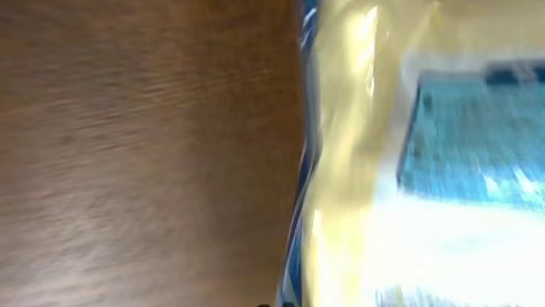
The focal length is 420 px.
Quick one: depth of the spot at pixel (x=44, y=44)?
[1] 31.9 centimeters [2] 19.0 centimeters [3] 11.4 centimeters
3
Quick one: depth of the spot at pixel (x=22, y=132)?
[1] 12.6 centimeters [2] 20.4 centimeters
1
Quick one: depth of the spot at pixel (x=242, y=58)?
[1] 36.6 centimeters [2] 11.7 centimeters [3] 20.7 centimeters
2
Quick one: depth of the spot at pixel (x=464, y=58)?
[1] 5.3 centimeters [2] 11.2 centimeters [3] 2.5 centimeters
2
